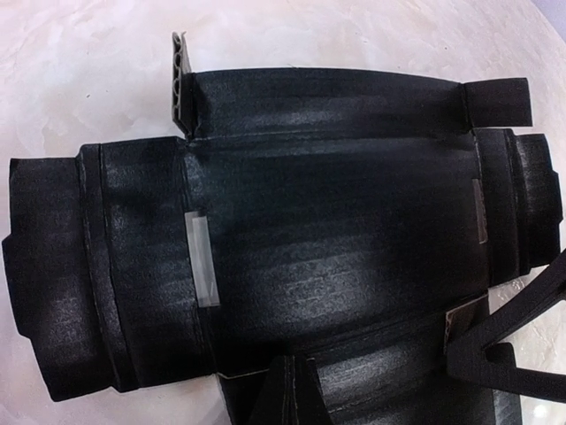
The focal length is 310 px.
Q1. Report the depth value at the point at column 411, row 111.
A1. Maybe 0.131 m.

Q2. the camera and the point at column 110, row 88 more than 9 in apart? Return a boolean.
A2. false

